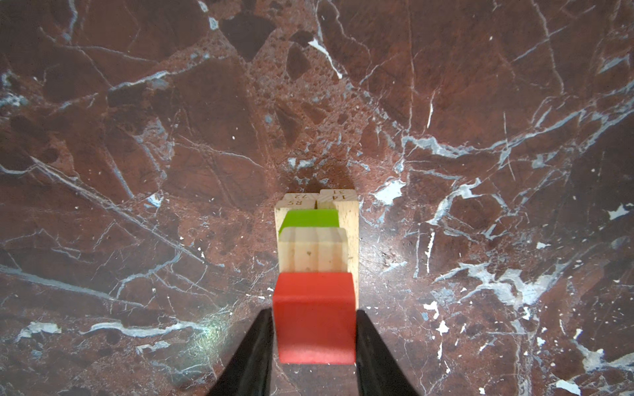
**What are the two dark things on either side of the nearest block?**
Gripper fingers

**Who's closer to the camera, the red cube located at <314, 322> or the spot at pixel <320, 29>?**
Comparing the red cube located at <314, 322> with the spot at pixel <320, 29>, the nearer to the camera is the red cube located at <314, 322>.

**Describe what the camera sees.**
The camera looks down on a reddish-brown, marble-like surface with pale veins. A red block is between two dark gripper fingers at the bottom edge. Beyond it are a pale block, something bright green and light wooden pieces with small printed numbers.

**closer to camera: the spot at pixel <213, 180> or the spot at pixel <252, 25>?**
Looking at the spot at pixel <213, 180> and the spot at pixel <252, 25>, the camera sits closer to the spot at pixel <252, 25>.

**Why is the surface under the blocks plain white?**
It isn't plain white; it's reddish-brown with pale veins, like marble.

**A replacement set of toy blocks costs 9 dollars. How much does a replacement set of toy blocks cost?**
A replacement set costs 9 dollars.

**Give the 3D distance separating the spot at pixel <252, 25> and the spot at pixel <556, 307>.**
The distance of the spot at pixel <252, 25> from the spot at pixel <556, 307> is about 0.295 m.

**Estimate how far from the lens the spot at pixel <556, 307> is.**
From the viewpoint of this photo, the spot at pixel <556, 307> is 0.178 m away.

